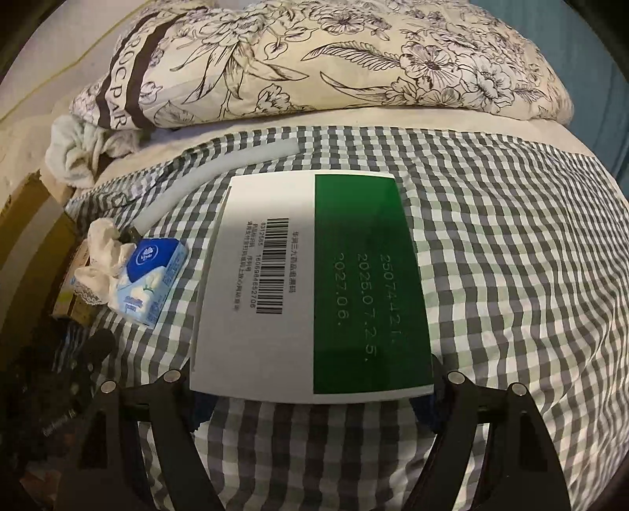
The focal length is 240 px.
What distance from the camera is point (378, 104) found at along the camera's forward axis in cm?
28.9

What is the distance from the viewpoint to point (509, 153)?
192mm

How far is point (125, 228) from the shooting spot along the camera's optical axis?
0.22 metres

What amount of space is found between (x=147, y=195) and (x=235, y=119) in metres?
0.18

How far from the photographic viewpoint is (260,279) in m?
0.08

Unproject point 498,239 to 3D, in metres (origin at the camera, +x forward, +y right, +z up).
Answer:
(0.151, 0.146, 0.020)

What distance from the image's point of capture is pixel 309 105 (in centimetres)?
28.9

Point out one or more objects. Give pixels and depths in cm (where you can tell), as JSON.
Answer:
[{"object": "tissue pack", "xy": [149, 283], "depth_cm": 14.8}, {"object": "floral pillow", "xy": [315, 59], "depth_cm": 23.4}, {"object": "white foam strip", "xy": [213, 164], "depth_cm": 24.2}, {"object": "bunched pale towel", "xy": [74, 146]}, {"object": "cloth", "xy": [102, 256]}]

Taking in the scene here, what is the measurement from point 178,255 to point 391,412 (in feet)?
0.60

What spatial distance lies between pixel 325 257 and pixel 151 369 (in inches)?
5.79

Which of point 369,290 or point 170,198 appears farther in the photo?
point 170,198

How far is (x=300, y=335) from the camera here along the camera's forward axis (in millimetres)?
71

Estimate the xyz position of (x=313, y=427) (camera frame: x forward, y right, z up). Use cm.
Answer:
(10.3, -0.1, -8.3)

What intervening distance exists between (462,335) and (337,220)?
0.10 metres

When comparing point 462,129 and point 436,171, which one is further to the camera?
point 462,129

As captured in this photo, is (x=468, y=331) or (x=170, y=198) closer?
(x=468, y=331)

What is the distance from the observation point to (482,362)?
4.23 inches

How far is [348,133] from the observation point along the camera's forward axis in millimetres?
251
